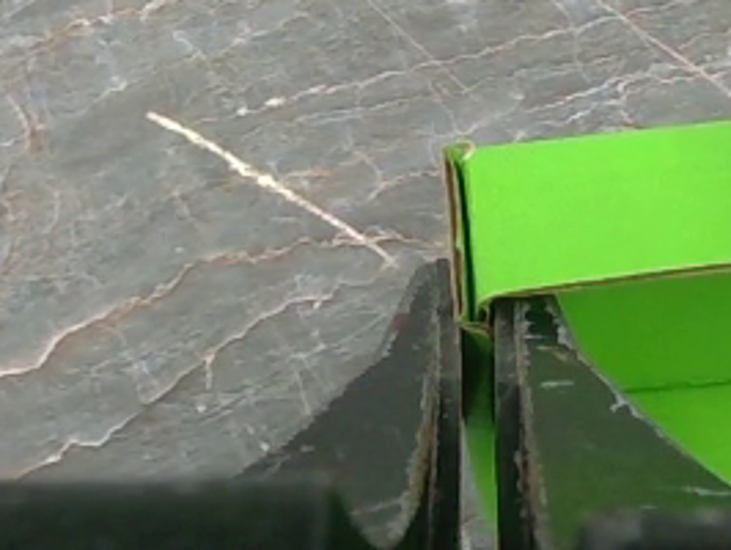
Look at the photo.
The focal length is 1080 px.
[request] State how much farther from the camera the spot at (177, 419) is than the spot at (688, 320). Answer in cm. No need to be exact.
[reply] 4
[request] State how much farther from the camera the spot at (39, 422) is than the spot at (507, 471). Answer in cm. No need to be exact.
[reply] 13
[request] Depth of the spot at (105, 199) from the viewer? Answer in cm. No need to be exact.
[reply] 23
